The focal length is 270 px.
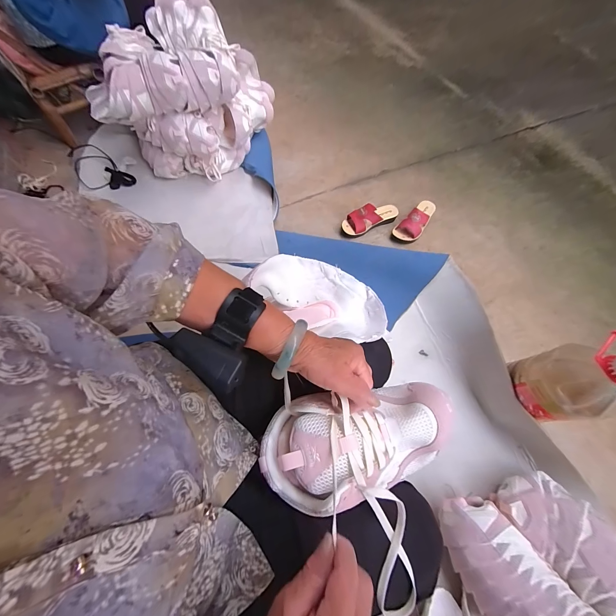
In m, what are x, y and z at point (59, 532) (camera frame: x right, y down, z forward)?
(-0.134, 0.120, 0.146)

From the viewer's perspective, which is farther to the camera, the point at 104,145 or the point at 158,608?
the point at 104,145

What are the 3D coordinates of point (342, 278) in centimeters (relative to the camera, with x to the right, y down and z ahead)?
(5.3, -4.6, 42.1)

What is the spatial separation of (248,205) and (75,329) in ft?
2.887

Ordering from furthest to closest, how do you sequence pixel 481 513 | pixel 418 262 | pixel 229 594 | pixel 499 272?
pixel 499 272, pixel 418 262, pixel 481 513, pixel 229 594

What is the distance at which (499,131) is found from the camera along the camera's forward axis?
4.259 ft

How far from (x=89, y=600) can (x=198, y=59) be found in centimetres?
110.6

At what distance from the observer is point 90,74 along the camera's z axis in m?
0.983

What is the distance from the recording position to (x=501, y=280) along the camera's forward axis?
3.080 ft

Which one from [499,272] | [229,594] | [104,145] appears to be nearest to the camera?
[229,594]

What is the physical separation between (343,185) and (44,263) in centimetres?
106.9

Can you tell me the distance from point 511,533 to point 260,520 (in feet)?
1.756

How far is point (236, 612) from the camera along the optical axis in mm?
260

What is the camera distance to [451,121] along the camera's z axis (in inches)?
52.72

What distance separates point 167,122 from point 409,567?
1182mm

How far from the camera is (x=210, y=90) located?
31.91 inches

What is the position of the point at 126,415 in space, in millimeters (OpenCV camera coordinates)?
(-123, 73, 184)

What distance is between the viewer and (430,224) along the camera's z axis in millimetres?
1013

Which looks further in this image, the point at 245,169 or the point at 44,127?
the point at 44,127

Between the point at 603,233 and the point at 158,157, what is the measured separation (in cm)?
168.4

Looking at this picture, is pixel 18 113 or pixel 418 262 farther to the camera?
pixel 18 113

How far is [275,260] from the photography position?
397 millimetres

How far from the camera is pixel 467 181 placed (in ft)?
3.667
